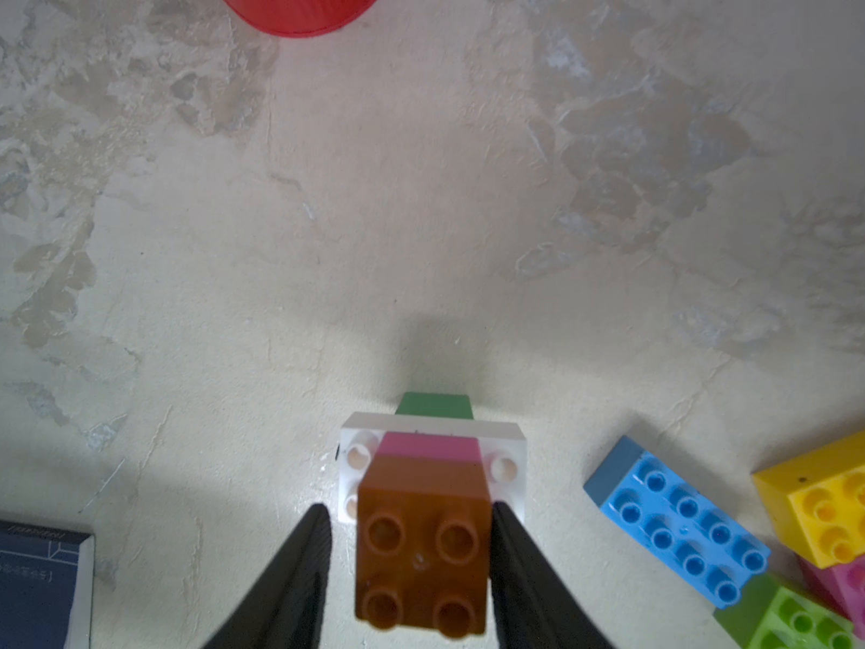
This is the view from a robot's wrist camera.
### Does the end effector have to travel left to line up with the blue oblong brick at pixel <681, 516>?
no

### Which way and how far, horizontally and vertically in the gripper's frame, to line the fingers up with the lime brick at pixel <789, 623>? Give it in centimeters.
right 15.6 centimeters, down 8.3 centimeters

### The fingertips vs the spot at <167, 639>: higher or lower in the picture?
higher

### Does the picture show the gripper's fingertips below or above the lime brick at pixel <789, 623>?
above

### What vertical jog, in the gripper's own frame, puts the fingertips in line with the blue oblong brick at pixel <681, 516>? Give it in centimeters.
down 4.8 centimeters

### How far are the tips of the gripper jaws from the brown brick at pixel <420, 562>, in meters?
0.012 meters

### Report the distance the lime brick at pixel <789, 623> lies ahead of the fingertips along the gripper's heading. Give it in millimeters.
21 millimeters

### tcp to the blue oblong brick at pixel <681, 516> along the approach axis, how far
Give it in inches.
1.6 inches

